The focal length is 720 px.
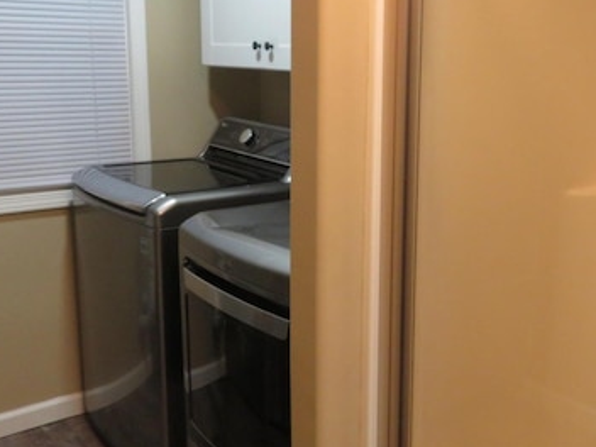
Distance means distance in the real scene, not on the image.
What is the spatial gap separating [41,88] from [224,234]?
118 cm

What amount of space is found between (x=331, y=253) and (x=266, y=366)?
646 mm

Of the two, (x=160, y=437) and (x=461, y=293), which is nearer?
(x=461, y=293)

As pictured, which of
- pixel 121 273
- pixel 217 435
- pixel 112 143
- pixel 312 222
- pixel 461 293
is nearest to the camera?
pixel 312 222

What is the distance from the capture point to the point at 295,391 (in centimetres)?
146

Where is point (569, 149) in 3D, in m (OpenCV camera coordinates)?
(0.69, -0.19, 1.76)

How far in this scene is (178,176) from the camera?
8.80 feet

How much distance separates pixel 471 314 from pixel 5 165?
6.18ft

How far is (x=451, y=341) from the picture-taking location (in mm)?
1589

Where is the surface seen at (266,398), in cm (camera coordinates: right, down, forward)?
(-8, 45, 189)

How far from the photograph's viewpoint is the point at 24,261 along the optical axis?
2.84 metres

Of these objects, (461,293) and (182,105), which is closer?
(461,293)

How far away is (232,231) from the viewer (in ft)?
6.70

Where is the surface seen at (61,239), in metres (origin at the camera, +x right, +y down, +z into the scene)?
(-0.90, 0.06, 2.90)

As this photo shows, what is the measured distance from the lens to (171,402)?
94.2 inches

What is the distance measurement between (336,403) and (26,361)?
1869mm

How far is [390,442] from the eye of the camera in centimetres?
143

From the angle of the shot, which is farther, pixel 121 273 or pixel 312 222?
pixel 121 273

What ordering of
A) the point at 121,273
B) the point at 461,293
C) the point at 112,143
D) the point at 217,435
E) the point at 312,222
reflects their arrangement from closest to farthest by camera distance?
the point at 312,222, the point at 461,293, the point at 217,435, the point at 121,273, the point at 112,143

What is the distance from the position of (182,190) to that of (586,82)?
1.32 m

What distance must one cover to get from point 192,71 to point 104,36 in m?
0.38

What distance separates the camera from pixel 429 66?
1405 millimetres

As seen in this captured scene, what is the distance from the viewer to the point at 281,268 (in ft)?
5.75
